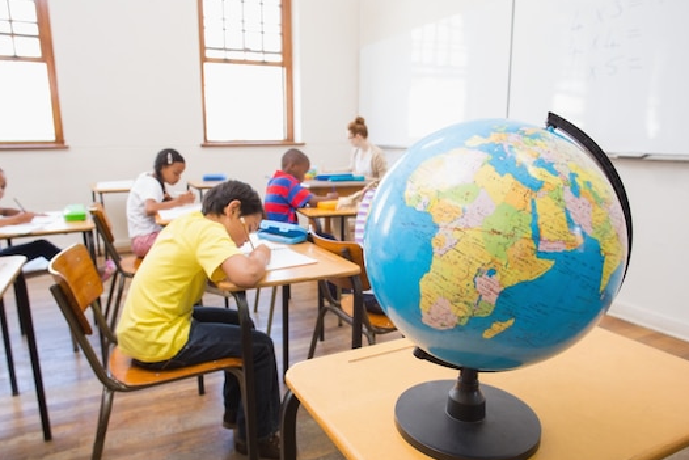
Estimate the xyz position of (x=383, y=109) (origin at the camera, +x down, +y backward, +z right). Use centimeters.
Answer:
(-137, -556, 44)

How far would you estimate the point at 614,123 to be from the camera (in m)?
3.06

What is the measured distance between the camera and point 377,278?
65 cm

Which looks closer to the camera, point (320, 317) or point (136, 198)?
point (320, 317)

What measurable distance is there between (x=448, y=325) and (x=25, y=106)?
17.5 feet

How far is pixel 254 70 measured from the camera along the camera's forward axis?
18.8 feet

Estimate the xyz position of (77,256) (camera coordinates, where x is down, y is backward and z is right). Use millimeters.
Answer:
(88, -1606, -901)

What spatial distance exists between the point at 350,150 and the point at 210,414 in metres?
4.58

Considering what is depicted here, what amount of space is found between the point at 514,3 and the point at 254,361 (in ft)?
11.2

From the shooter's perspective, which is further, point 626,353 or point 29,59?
point 29,59

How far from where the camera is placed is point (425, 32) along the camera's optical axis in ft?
15.6

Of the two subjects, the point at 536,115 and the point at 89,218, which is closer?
the point at 89,218

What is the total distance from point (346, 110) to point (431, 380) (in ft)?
18.1

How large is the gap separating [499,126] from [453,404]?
0.40 metres

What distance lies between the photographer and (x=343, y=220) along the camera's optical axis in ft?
11.0

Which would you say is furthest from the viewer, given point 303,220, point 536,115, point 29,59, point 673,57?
point 303,220

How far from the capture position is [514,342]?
58 centimetres

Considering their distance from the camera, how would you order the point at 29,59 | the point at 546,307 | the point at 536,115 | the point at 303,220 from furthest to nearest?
the point at 303,220, the point at 29,59, the point at 536,115, the point at 546,307

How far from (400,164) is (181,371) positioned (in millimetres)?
1117

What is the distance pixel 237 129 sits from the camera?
5703mm

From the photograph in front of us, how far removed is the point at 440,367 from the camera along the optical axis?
930mm

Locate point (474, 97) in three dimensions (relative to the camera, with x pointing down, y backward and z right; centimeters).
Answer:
(-111, -415, 109)

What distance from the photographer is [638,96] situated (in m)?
2.92
